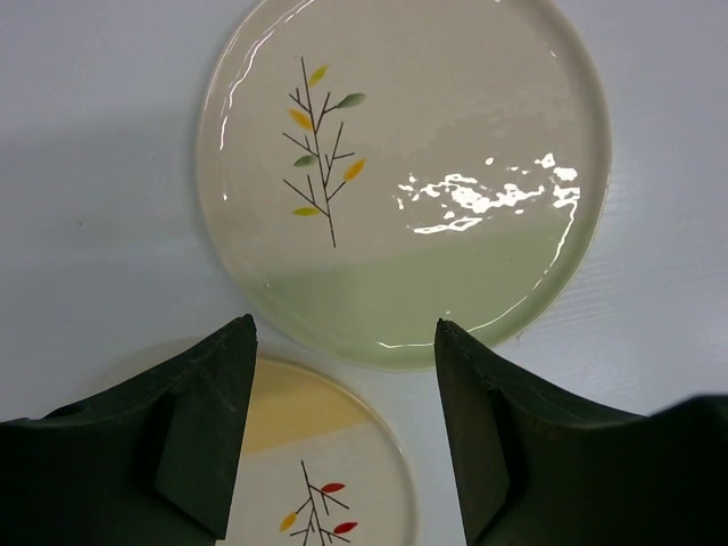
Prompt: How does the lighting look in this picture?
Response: Fairly dim, with bright glare reflections

Prompt: How far back from the lens is point [613, 207]? [cm] Just the number.
Response: 24.8

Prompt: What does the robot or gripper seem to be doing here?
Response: Probably handling plates

Prompt: How far is point [47, 278] from where the picture was taken? [cm] Just the number.
Response: 22.0

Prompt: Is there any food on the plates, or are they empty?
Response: The plates are empty.

Prompt: Let me know the depth of the spot located at [308, 465]. [cm] Just the number.
Response: 24.9

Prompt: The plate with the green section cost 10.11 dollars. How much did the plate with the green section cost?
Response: It cost 10.11 dollars.

